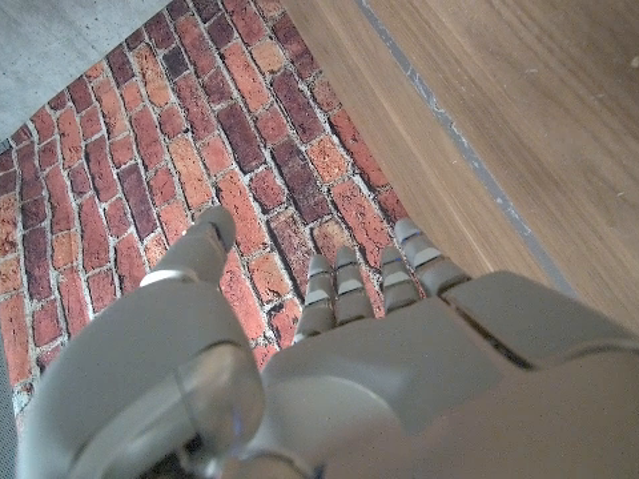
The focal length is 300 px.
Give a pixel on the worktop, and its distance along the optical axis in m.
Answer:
(555, 121), 0.188 m

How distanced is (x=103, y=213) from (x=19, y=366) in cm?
32.4

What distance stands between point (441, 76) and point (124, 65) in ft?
2.872

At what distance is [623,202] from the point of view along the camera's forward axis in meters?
0.172

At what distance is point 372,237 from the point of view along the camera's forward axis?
54.5 cm

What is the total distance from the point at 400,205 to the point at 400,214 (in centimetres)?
1.6

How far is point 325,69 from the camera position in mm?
605

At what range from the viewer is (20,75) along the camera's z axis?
813mm

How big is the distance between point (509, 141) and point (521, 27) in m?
0.073

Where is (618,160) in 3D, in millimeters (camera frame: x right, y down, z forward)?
(158, -38, 164)

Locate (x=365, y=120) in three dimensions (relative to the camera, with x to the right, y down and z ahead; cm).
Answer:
(7.8, -18.9, 52.1)

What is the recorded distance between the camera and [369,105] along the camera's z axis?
47.1 centimetres

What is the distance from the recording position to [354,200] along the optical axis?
570mm

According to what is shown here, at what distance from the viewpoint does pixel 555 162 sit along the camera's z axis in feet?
0.661

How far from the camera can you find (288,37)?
69.7 centimetres

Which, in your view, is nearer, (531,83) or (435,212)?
(531,83)

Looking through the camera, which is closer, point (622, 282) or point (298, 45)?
point (622, 282)

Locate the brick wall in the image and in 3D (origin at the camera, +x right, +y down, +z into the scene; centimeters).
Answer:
(224,174), at (-20.7, -12.7, 63.5)

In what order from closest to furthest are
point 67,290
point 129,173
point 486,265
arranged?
1. point 486,265
2. point 67,290
3. point 129,173
